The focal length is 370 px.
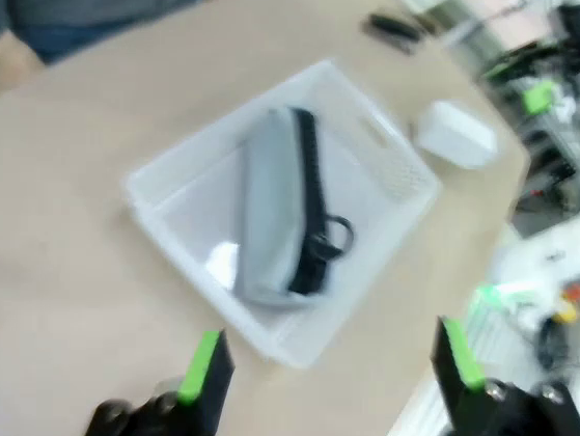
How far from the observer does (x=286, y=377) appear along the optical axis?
36.2 centimetres

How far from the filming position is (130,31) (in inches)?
17.03

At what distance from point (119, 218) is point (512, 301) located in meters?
0.77

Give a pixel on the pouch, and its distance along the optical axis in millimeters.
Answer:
[276, 215], 359 millimeters

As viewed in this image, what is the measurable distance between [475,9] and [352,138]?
1.39m

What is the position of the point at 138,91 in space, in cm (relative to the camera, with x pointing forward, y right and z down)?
(40.6, -18.1, -15.1)

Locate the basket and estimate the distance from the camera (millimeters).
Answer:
[167, 210], 369 millimeters

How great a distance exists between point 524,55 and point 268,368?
438 millimetres

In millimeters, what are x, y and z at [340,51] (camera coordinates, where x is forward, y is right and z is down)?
(585, 83, -281)

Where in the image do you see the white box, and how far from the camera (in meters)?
[458, 134], 0.534 meters

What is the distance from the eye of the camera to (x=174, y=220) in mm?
369

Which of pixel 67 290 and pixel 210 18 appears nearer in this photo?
pixel 67 290

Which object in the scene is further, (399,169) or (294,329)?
(399,169)

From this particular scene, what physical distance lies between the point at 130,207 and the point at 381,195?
0.32 metres

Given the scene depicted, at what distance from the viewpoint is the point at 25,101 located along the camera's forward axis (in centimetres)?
34.1

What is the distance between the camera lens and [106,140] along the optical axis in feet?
1.21

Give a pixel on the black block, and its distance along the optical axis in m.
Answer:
(395, 28), 0.680 m

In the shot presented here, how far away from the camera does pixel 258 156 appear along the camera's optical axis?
1.282 feet

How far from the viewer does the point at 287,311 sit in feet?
1.26

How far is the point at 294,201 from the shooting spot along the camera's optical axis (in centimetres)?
35.4

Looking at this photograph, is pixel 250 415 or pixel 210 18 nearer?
pixel 250 415
